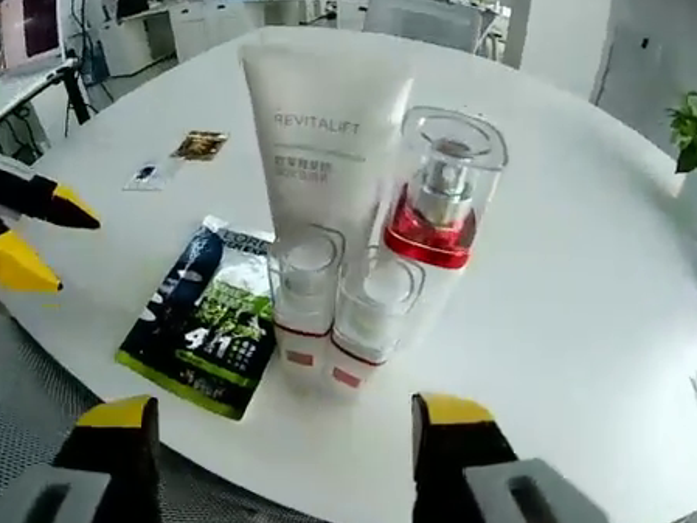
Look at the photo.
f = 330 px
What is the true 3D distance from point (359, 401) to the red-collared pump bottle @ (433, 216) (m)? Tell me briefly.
Straight-line distance, point (359, 401) to the red-collared pump bottle @ (433, 216): 0.138 m.

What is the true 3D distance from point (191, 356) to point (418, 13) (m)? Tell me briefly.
Straight-line distance, point (191, 356) to point (418, 13): 1.254 m.

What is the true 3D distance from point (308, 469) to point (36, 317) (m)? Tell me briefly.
Straight-line distance, point (308, 469) to point (36, 317): 0.275 m.

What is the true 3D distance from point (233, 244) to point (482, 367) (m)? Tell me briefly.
Straight-line distance, point (233, 244) to point (482, 367): 0.228 m.

